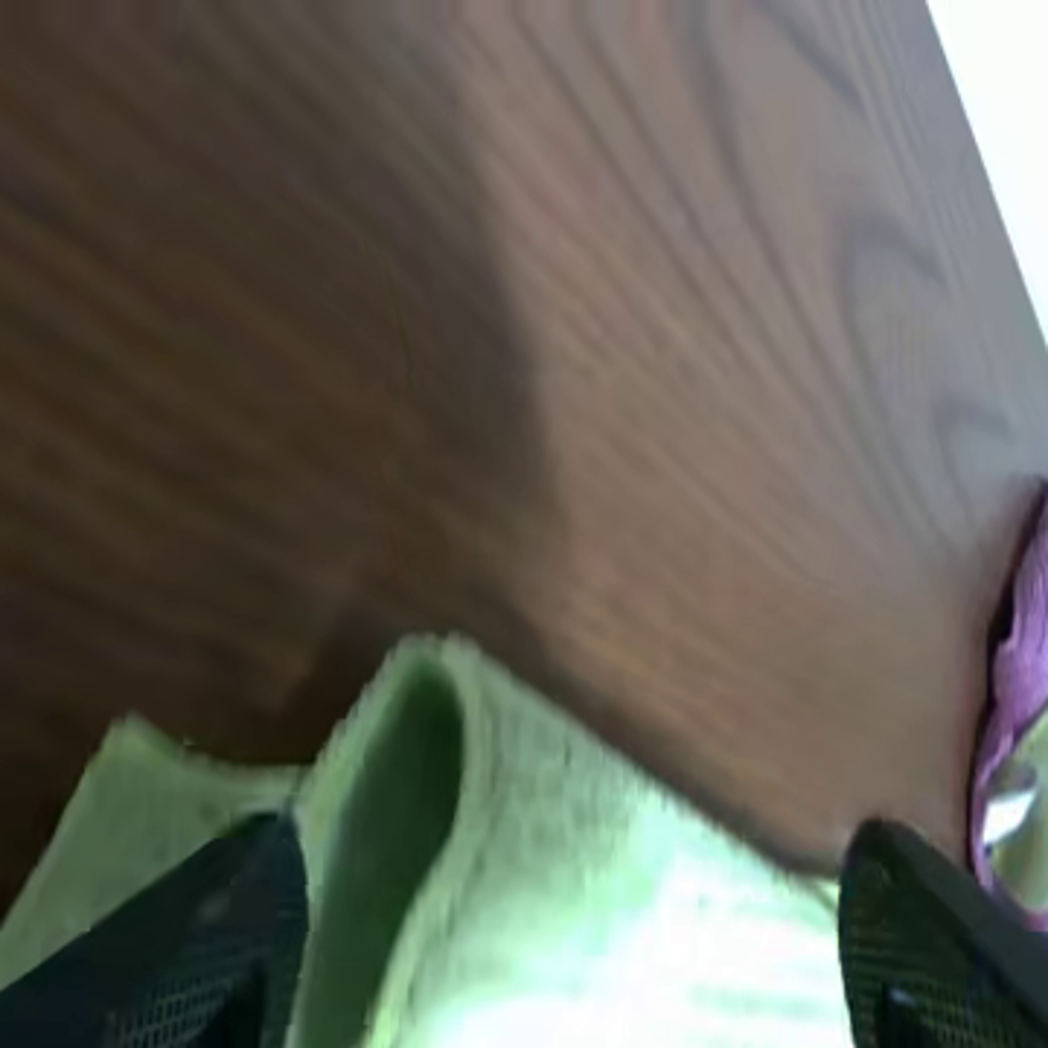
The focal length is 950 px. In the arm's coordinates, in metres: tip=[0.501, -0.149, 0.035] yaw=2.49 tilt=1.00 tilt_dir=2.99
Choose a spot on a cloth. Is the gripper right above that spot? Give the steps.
Cloth: at (586, 918)
Where the gripper would land: (391, 809)
Error right in the image ~ 0.030 m
Error up in the image ~ -0.023 m
Image right, in the arm's axes = (cos(yaw), sin(yaw)) = (cos(2.49), sin(2.49)) = (-0.795, 0.606)
Image up, in the arm's axes = (-sin(yaw), cos(yaw)) = (-0.606, -0.795)
Move = error right * image right + error up * image up = 0.030 * (-0.795, 0.606) + (-0.023) * (-0.606, -0.795) = (-0.010, 0.036) m
Goal = tip + move = (0.501, -0.149) + (-0.010, 0.036) = (0.491, -0.113) m
Distance to move = sqrt((-0.010)**2 + 0.036**2) = 0.037 m
Lined up (within 0.02 m)? 0.037 >= 0.02, so no
